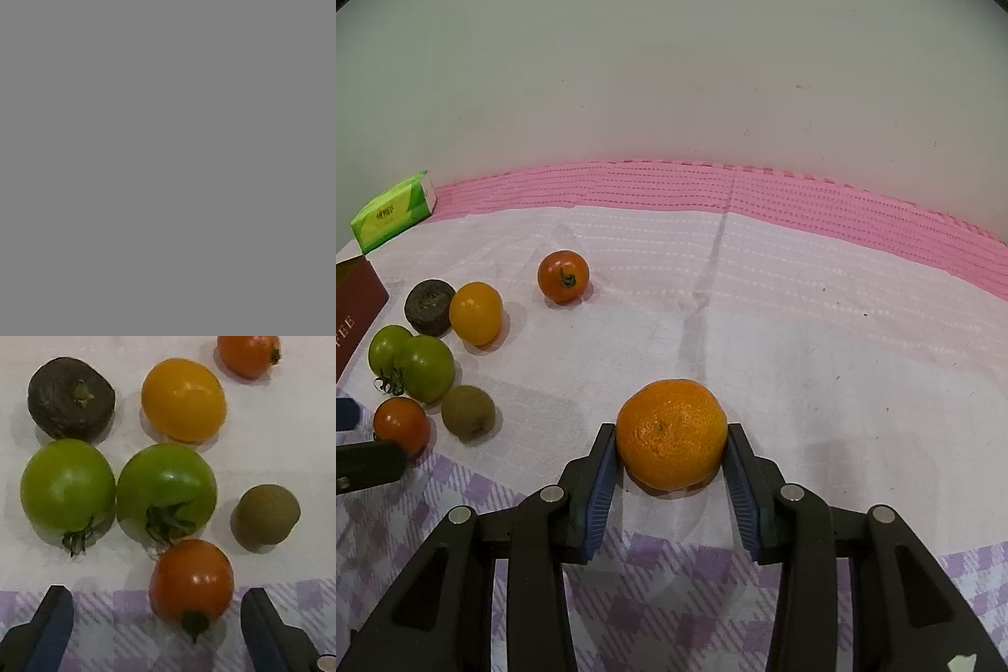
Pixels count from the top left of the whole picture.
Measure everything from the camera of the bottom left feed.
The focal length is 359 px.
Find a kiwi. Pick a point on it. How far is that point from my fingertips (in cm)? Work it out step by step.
Where the fingertips would meet: at (153, 590), depth ≈ 13.1 cm
Kiwi: at (265, 517), depth ≈ 13.1 cm
Forward = object depth - fingertip depth = 13.1 - 13.1 = 0.0 cm
Right of the fingertips ≈ 4.2 cm
Down from the fingertips ≈ -2.7 cm
Total distance = √(forward² + right² + down²) = √(0.0² + 4.2² + (-2.7)²) = 5.0 cm
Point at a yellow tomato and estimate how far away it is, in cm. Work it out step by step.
Position in the image: (183, 399)
Opposite edges: (142, 386), (226, 417)
Apparent span = √((226 - 142)² + (417 - 386)²) = 90 px
Actual span ≈ 3.8 cm
Depth = focal length × actual span / apparent span = 359 × 3.8 / 90 = 15.2 cm
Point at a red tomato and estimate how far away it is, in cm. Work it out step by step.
Position in the image: (192, 580)
Opposite edges: (167, 620), (217, 548)
Apparent span = √((217 - 167)² + (620 - 548)²) = 88 px
Actual span ≈ 2.9 cm
Depth = focal length × actual span / apparent span = 359 × 2.9 / 88 = 11.8 cm
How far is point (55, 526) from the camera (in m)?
0.122
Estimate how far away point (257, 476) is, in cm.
16.1
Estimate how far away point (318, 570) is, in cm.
14.5
